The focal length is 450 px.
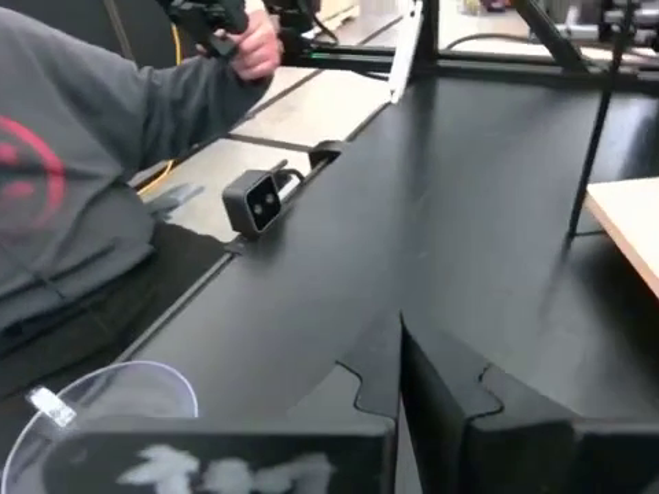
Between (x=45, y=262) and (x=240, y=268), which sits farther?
(x=45, y=262)

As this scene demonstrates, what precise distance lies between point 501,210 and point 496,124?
0.601 ft

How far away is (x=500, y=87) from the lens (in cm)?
62.5

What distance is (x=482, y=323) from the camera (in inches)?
12.20

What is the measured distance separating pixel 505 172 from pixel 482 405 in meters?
0.437

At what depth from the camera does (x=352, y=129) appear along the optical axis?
1.872ft

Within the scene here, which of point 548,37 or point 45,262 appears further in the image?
point 45,262

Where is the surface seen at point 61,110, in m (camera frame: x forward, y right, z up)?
(0.730, -0.430, 0.219)

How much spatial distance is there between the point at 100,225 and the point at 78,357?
21.4 centimetres

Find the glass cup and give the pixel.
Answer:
(98,410)

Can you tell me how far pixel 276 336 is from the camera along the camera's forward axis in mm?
325

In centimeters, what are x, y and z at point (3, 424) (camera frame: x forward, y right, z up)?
(56.1, -40.1, -21.9)

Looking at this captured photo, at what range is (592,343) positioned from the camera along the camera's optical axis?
0.283 meters

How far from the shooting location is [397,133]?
0.550 m

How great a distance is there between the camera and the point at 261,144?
8.256ft

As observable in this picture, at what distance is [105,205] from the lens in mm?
765

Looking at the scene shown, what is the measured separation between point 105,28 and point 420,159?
6.820ft

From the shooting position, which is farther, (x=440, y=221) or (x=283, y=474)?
(x=440, y=221)
